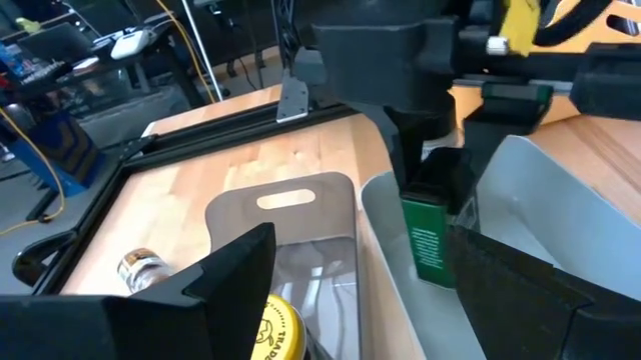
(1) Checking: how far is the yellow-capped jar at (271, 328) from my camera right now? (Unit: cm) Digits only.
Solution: 16.3
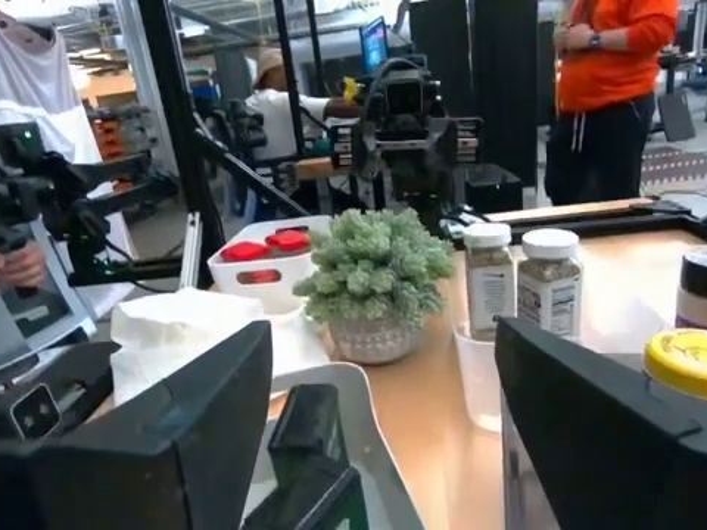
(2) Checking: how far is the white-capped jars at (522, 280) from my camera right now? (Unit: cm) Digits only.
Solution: 44.1
